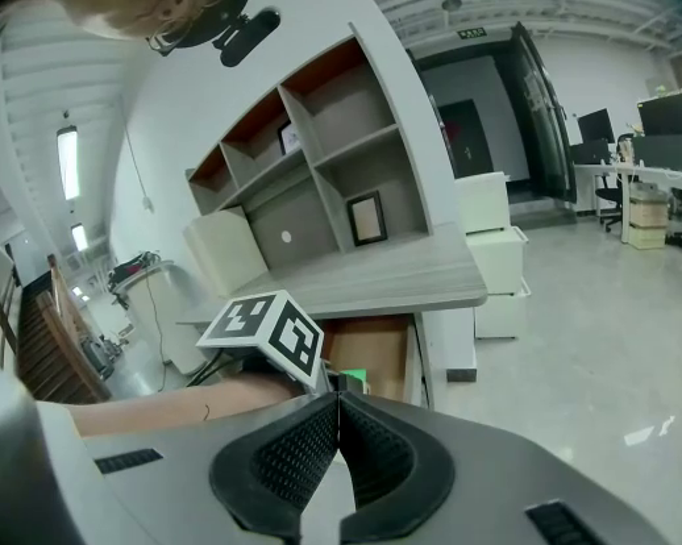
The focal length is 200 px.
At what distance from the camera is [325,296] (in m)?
0.335

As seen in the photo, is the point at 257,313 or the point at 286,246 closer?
the point at 257,313

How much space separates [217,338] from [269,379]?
2.01 inches

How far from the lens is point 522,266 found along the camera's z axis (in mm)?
688

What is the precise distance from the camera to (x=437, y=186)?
523 mm

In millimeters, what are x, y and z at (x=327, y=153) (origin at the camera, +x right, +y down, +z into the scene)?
(-45, -387, 602)

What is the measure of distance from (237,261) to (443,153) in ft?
2.706

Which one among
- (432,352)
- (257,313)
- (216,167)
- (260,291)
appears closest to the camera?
(257,313)

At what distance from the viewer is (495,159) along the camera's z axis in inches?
132.44

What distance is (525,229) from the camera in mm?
2002

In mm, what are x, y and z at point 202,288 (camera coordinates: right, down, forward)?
(-1058, 107, 1337)

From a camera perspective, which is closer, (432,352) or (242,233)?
(432,352)

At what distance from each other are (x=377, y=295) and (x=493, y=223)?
35.60 inches

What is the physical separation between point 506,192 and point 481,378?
855 millimetres

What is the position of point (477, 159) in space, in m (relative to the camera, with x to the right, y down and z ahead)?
(2.934, -2.526, 3.585)

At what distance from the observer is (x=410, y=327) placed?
0.285 meters

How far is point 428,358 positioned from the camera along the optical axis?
0.939 feet

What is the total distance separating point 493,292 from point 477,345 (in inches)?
12.01

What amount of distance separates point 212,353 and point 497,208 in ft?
3.632

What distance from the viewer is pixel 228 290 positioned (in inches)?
28.76

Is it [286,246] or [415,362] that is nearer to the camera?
[415,362]

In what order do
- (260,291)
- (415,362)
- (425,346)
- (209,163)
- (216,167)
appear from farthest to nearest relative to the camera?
(216,167), (209,163), (260,291), (425,346), (415,362)

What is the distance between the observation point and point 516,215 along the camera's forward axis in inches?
84.64
